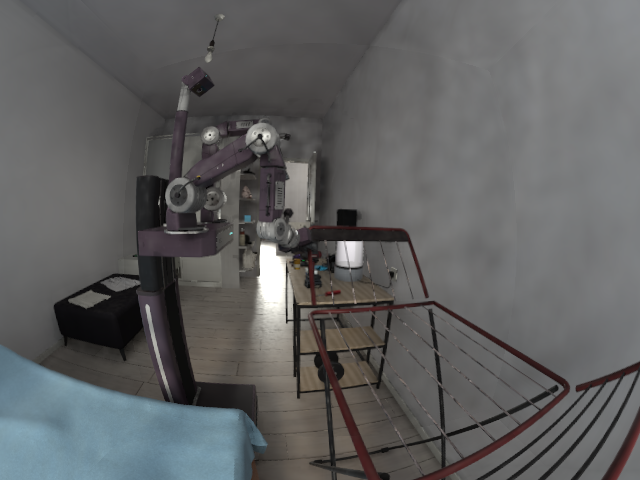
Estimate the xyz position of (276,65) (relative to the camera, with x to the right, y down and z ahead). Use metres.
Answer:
(-0.477, -1.914, 2.259)

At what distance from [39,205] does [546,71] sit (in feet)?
10.311

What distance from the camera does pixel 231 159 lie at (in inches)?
25.27

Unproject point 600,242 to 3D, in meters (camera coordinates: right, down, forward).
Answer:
(0.722, 0.006, 0.350)

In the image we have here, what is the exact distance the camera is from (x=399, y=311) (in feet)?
4.873

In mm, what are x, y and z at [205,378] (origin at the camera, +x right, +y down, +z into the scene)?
(-824, 997, 1483)

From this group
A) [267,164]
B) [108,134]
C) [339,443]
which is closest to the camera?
[267,164]

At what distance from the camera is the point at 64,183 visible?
56.12 inches

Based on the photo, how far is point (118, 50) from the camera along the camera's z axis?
136.4 cm

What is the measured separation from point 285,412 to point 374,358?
0.853 meters

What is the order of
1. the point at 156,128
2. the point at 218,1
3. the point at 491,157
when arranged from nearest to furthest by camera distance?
the point at 491,157 < the point at 218,1 < the point at 156,128

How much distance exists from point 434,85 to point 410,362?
1.556 meters

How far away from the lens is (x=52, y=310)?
1.237 m

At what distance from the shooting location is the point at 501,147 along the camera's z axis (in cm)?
70.1

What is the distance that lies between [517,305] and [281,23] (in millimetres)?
2432

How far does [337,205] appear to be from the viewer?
10.038 feet

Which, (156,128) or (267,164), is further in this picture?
(156,128)

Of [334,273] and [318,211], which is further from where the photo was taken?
[318,211]

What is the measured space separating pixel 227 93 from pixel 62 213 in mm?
2555

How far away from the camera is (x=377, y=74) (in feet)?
5.684

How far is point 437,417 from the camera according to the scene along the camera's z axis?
95.2cm

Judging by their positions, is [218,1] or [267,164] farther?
[218,1]

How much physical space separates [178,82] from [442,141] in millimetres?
3088
